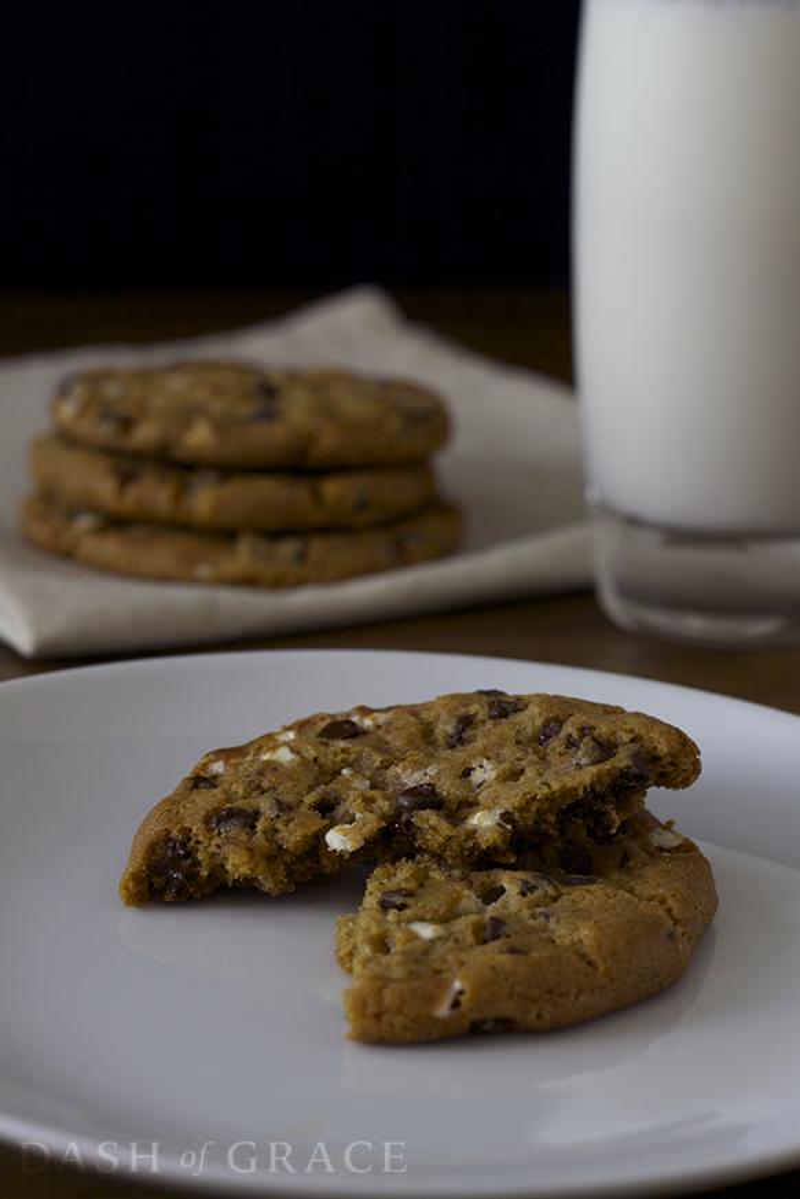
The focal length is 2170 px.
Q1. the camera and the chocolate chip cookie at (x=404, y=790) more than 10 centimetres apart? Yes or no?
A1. Yes

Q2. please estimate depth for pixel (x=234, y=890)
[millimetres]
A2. 319

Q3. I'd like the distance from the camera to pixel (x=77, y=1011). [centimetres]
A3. 29.0

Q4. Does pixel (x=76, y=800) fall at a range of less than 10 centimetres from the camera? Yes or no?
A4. No

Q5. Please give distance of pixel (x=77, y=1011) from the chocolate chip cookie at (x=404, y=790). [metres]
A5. 0.058

